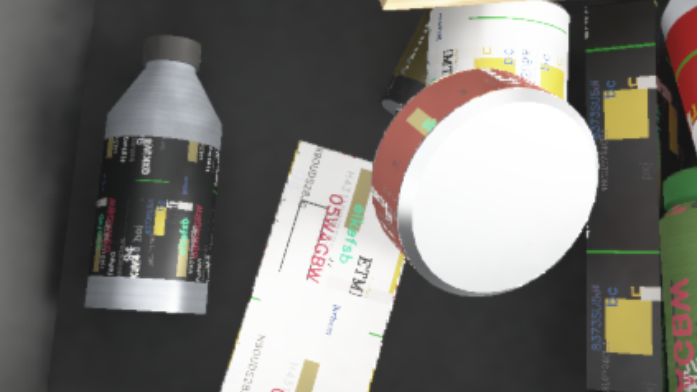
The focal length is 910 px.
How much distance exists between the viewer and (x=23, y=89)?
1.301ft

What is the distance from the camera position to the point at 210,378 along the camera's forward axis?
0.496 m

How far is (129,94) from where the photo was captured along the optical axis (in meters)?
0.465

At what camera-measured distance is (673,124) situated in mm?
475

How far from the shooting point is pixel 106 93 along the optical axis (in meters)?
0.512

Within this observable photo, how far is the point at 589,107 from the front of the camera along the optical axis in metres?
0.458

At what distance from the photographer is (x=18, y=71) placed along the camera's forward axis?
387 mm

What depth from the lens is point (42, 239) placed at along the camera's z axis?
451 mm

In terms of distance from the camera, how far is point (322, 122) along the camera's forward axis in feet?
1.702
